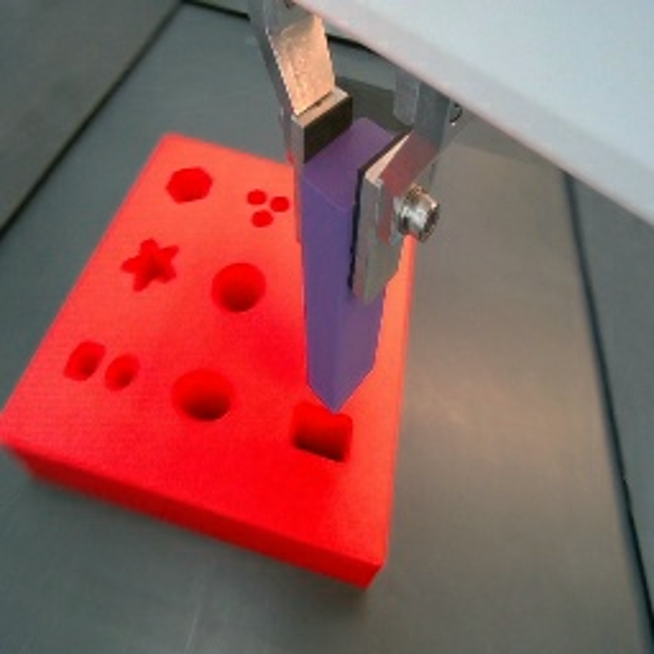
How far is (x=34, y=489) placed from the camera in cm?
26.0

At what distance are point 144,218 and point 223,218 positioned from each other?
60 mm

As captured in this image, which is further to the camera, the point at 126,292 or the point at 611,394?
the point at 611,394

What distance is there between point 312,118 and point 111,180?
1.132 ft

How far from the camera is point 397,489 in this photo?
0.28 m

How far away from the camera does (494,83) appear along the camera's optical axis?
0.07 m

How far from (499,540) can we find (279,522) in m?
0.16

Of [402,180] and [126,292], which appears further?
[126,292]

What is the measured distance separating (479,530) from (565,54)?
26.5cm

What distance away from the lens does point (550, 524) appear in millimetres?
280

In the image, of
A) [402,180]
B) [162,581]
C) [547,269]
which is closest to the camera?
[402,180]

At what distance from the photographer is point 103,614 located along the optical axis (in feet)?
0.76

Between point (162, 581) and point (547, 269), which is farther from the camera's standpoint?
point (547, 269)

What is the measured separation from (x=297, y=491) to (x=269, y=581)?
57 mm

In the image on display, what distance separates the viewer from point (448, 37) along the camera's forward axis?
67 millimetres

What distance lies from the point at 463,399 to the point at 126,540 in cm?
25.5

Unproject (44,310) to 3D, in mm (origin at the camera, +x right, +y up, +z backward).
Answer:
(-222, 12, -321)

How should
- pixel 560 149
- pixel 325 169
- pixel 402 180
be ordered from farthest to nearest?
pixel 325 169
pixel 402 180
pixel 560 149

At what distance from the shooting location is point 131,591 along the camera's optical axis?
0.24m

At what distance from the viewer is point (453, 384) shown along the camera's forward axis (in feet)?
1.07

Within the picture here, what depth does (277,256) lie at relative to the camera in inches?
11.97

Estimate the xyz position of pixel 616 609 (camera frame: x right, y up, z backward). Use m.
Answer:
(0.195, -0.137, -0.260)

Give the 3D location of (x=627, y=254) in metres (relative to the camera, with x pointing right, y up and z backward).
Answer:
(0.293, 0.054, -0.376)
